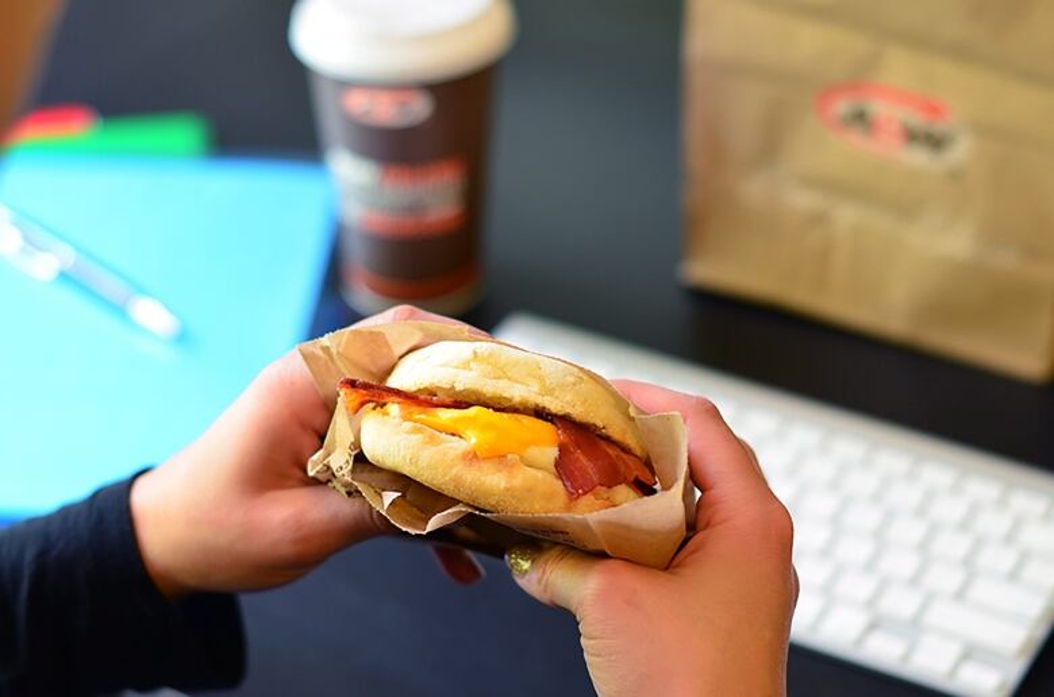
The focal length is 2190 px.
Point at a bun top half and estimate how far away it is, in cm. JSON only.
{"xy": [518, 385], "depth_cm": 71.7}
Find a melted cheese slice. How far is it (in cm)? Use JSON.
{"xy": [489, 431], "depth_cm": 70.7}
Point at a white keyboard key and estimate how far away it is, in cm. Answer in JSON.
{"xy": [976, 626], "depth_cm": 89.4}
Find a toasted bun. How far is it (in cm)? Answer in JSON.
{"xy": [473, 472], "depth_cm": 69.8}
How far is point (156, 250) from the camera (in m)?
1.144
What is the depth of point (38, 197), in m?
1.173
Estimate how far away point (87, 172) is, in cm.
119.8
